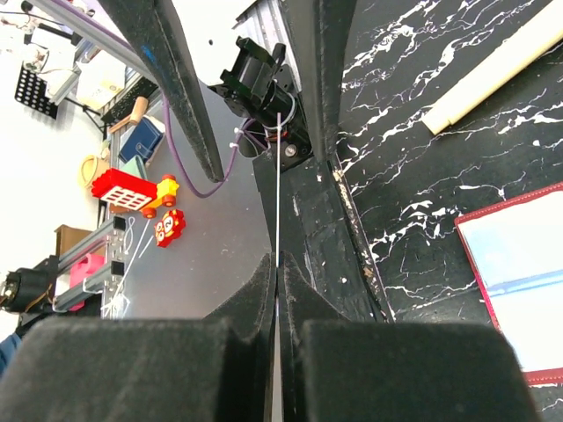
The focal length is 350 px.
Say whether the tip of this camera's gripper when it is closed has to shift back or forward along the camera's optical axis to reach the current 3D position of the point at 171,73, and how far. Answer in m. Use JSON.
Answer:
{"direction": "back", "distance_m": 0.050}

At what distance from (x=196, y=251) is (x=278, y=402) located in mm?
530

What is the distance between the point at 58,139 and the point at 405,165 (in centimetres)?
271.7

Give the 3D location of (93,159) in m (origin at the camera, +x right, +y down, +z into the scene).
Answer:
(-1.344, -0.393, 2.444)

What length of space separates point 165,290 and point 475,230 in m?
0.507

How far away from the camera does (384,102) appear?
17.93 inches

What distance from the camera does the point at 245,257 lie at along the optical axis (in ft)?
1.730

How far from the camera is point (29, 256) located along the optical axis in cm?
200.9

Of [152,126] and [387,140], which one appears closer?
[387,140]

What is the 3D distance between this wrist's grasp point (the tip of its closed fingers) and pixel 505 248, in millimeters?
270

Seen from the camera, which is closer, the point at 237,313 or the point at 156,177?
the point at 237,313

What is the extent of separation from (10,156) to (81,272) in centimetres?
185.6

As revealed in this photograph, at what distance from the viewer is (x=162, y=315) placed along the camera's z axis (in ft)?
2.001

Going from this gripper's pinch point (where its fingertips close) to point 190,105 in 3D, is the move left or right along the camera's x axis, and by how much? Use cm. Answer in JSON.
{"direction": "left", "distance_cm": 2.7}

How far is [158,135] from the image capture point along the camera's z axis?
2.490ft

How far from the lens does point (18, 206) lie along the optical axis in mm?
2060

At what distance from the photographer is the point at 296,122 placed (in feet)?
1.733

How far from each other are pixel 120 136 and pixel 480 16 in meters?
0.856

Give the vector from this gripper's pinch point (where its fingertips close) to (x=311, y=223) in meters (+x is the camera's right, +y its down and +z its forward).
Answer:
(0.042, -0.007, 0.323)

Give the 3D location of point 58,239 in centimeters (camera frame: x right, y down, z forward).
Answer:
(-135.6, 15.2, 207.2)

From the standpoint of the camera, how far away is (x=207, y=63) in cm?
41.0

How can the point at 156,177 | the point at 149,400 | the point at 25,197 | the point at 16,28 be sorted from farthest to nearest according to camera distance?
the point at 25,197 → the point at 16,28 → the point at 156,177 → the point at 149,400

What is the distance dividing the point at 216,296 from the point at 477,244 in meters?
0.371

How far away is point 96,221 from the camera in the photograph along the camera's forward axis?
93.78 inches

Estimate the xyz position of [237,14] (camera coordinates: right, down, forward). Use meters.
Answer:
(-0.094, -0.419, 0.716)

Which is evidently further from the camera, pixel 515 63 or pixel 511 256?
pixel 515 63

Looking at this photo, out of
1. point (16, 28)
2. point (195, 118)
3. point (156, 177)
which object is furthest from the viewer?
point (16, 28)
